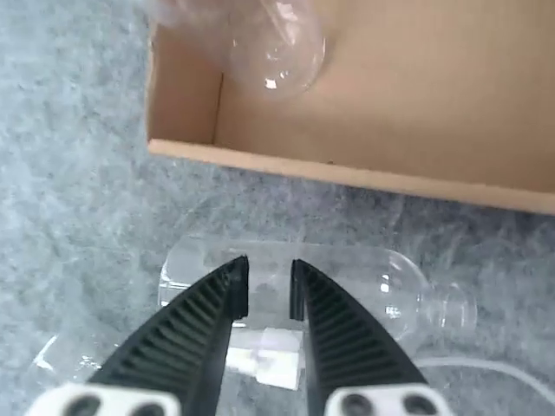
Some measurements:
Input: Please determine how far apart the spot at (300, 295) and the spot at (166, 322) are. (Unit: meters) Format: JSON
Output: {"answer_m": 0.045}
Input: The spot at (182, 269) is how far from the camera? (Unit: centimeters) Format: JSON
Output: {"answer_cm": 18.6}
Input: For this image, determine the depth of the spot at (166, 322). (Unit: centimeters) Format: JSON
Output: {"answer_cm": 9.3}
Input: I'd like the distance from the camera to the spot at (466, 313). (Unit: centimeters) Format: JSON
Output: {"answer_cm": 16.0}
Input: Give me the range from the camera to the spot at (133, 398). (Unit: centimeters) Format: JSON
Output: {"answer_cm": 7.0}
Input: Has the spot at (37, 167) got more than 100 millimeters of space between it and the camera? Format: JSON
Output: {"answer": true}
